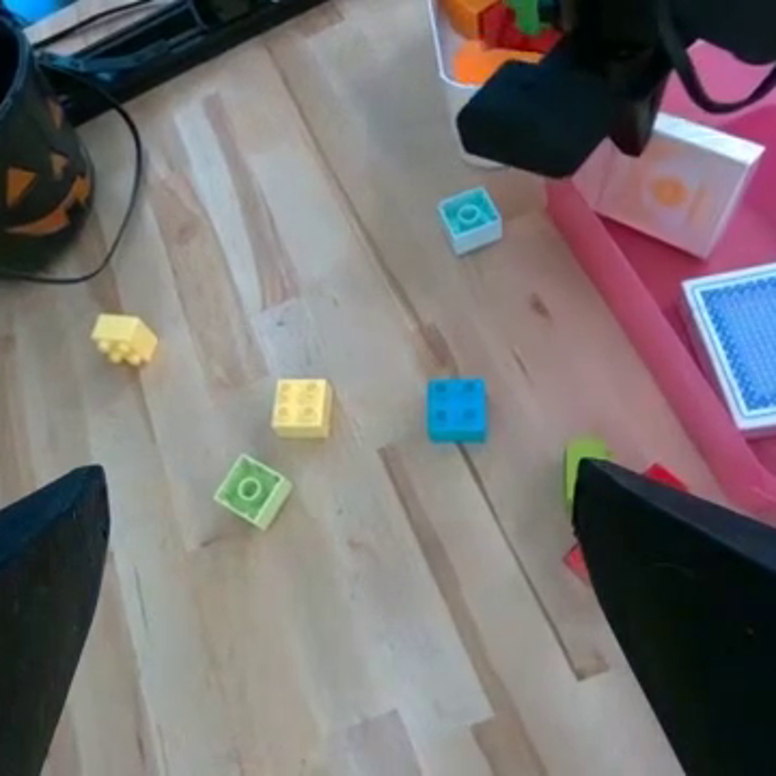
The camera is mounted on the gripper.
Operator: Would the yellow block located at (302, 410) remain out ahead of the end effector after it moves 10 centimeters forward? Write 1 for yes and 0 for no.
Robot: 1
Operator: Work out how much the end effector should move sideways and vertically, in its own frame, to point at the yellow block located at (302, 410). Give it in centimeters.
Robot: 0.5 centimeters left / 11.0 centimeters down
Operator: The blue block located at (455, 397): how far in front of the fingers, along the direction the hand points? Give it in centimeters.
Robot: 27.7 centimeters
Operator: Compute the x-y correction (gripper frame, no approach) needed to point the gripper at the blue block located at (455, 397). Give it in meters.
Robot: 0.082 meters right / 0.094 meters down
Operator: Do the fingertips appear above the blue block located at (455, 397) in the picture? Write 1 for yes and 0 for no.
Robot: 0
